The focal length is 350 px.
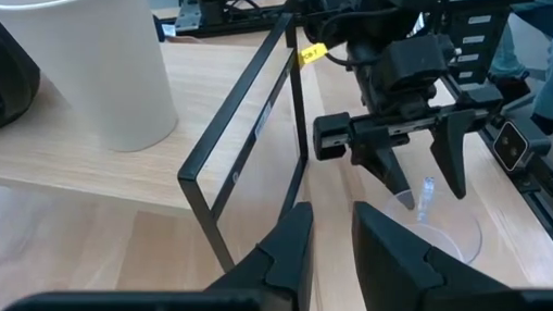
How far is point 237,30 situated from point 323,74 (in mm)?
243

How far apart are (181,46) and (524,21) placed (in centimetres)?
205.5

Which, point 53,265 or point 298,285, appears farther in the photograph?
point 53,265

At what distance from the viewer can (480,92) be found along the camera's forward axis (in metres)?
0.32

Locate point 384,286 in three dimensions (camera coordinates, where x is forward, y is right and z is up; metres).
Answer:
(0.074, 0.023, -0.028)

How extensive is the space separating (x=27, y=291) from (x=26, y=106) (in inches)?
7.76

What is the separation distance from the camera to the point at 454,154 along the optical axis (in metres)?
0.30

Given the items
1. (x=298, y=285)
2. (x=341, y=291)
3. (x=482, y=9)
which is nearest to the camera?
(x=298, y=285)

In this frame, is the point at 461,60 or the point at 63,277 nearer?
the point at 63,277

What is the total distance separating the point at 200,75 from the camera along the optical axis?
1.068 ft

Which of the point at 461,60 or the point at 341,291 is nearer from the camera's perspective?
the point at 341,291

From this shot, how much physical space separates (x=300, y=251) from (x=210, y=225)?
14.9cm

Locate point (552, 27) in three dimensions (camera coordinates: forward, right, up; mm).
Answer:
(1607, 1338, 620)

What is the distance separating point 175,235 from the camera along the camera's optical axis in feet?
1.26

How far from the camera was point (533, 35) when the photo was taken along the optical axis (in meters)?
1.77

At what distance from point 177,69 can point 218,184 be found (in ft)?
0.53

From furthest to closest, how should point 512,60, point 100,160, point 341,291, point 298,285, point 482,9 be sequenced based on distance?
point 512,60 → point 482,9 → point 341,291 → point 100,160 → point 298,285

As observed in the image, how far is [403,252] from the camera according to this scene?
69mm

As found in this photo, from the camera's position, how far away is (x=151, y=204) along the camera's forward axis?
22.0cm

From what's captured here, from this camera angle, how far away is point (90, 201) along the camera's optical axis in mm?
237

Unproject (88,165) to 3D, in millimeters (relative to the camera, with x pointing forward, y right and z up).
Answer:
(251, -129, -7)

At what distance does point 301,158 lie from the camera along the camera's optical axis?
0.43 meters

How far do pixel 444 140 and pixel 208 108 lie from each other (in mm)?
211
